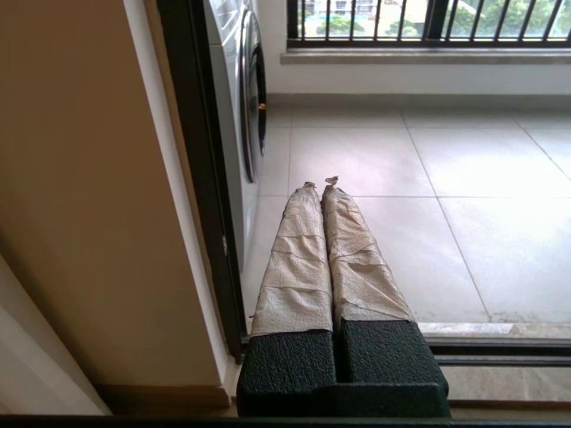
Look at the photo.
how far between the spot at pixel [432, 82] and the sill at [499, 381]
179.8 centimetres

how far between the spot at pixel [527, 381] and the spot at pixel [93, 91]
108.9 centimetres

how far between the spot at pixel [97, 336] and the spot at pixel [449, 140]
174.9 centimetres

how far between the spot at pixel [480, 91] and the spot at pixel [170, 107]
219.3 centimetres

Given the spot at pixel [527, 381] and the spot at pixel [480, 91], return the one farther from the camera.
the spot at pixel [480, 91]

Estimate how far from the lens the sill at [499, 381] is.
92.4 centimetres

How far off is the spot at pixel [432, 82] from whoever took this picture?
224.9 centimetres

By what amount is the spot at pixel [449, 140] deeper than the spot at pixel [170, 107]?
132.0 centimetres

